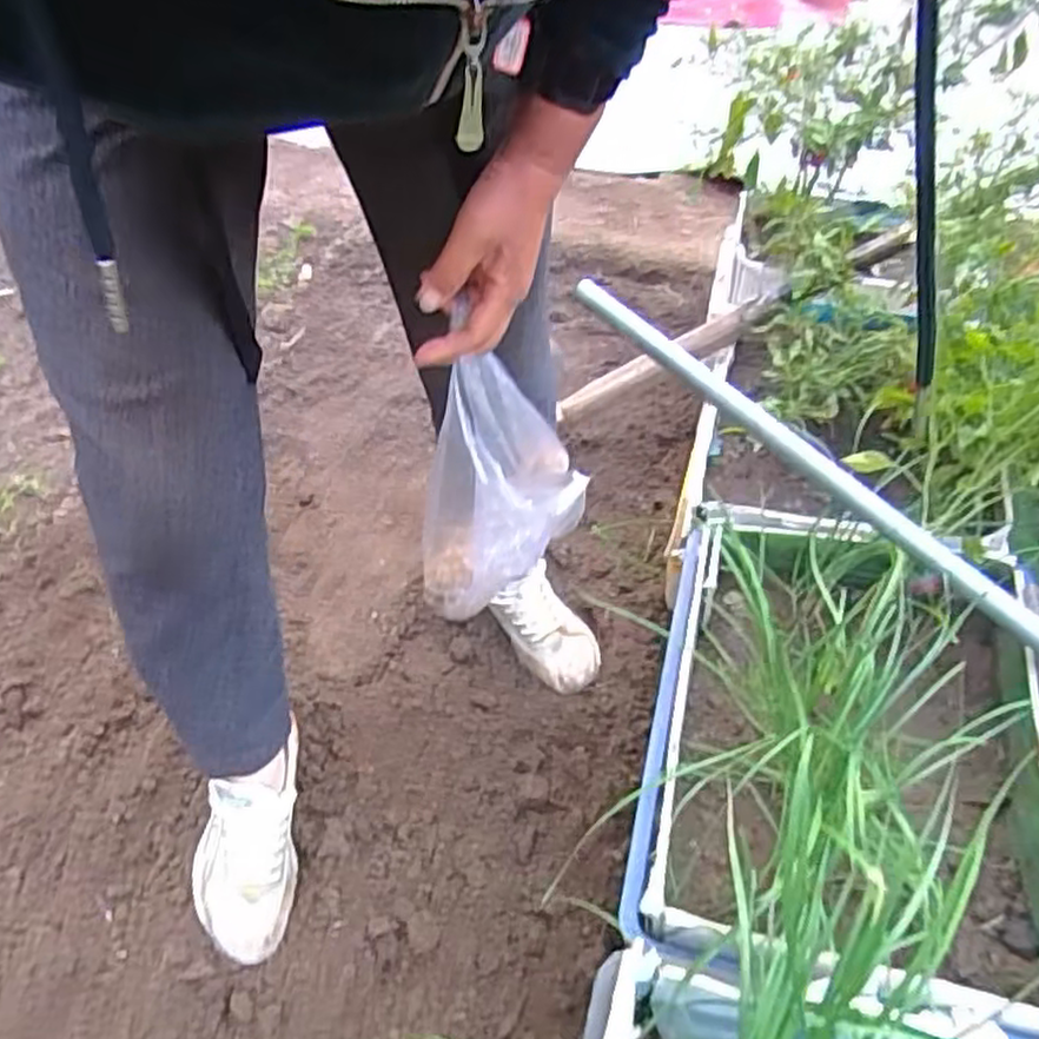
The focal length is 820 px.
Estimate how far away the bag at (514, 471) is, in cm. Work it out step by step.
Edges: (492, 352), (454, 621)
Physical span: about 23.1 cm
Apparent span = sqrt((492 - 454)^2 + (621 - 352)^2) = 272 px
Distance from the camera = focal length * physical span / apparent span = 820 * 23.1 / 272 = 69.6 cm
